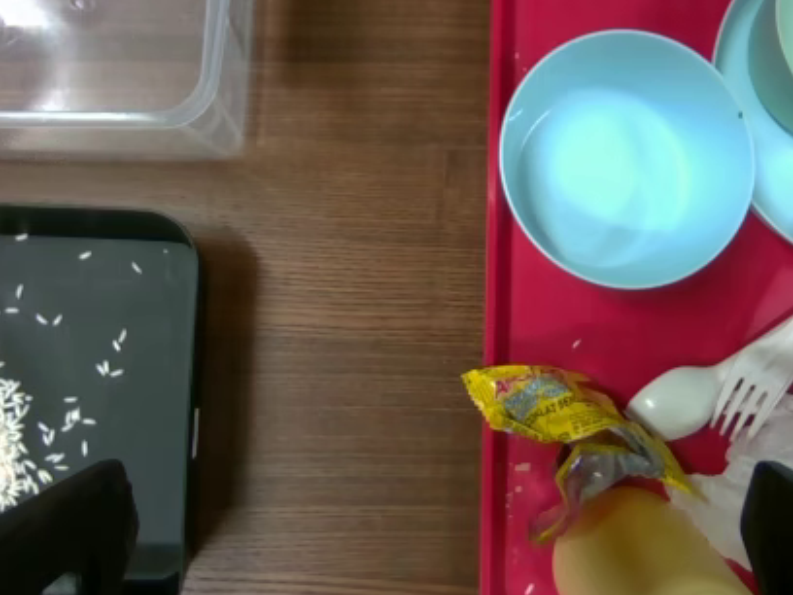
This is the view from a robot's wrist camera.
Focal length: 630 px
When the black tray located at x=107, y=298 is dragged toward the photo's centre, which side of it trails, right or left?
Left
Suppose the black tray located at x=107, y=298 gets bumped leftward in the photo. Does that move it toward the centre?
No
